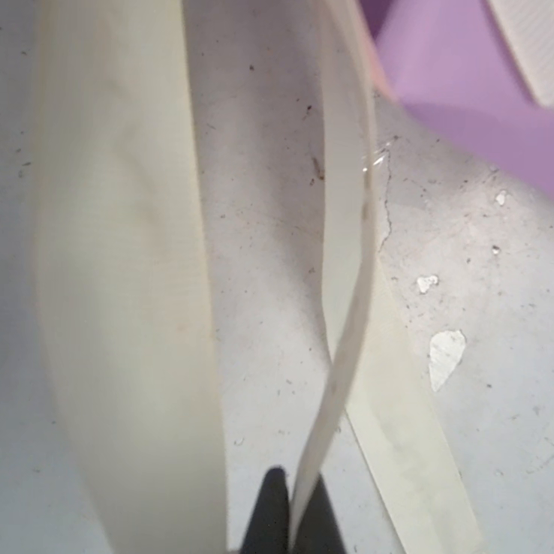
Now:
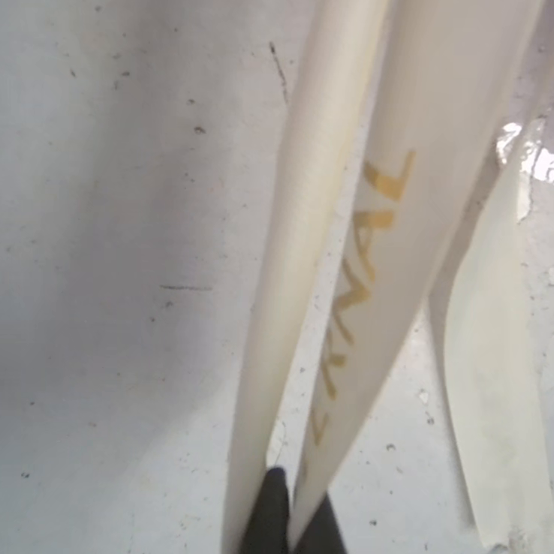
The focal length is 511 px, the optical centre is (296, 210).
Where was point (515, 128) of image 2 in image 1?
[366, 168]
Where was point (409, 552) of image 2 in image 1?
out of view
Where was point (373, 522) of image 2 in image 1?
hidden
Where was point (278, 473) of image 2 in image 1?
on the gripper
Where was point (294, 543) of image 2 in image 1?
on the gripper
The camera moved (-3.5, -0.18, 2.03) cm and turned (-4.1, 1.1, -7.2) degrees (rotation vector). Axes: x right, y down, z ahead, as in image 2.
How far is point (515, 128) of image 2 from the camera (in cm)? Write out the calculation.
In image 1: (366, 168)
Lens distortion: small
With the camera's turn undone = (366, 168) rotated by (4.1, -1.1, 7.2) degrees = (364, 140)
Disparity in x = 364 - 515 = -151 px
Pixels from centre = 364 - 296 = 68 px
Depth = (focal length * move right - pixels from centre * move ahead) / disparity = (511 * (-3.5) - 68 * 2.03) / (-151) = (-1788.5 - 138.04) / (-151) = -1926.54 / (-151) = 12.8 cm
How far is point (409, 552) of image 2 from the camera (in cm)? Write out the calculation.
In image 1: out of view, so can't triangulate
Depth by eye ≈ 15.2 cm
